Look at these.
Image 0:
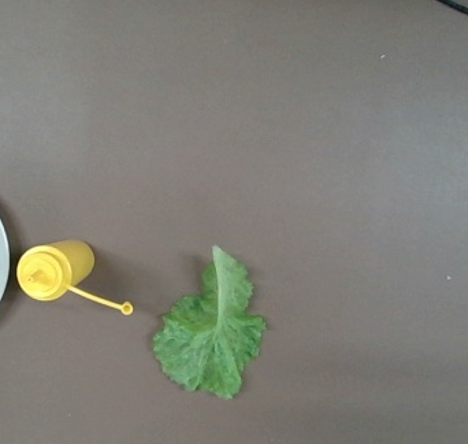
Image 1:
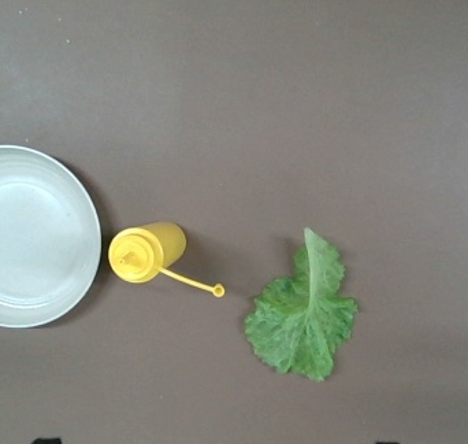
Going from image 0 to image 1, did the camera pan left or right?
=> Left.
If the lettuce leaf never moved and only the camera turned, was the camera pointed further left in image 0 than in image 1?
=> No.
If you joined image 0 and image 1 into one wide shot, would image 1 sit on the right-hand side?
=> No.
